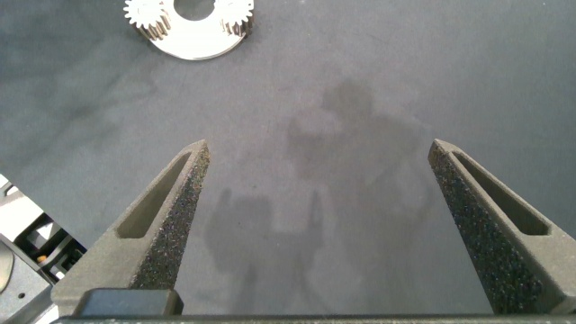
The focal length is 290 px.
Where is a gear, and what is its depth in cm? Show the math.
Location: (147, 14)
Opposite edges: (130, 20), (168, 20)
Size in the image = 168 − 130 = 38 px
True size ≈ 4.0 cm
Depth = focal length × true size / size in the image = 290 × 4.0 / 38 = 30.5 cm
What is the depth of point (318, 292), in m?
0.33
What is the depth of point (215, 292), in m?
0.32
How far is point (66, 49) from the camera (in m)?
0.33
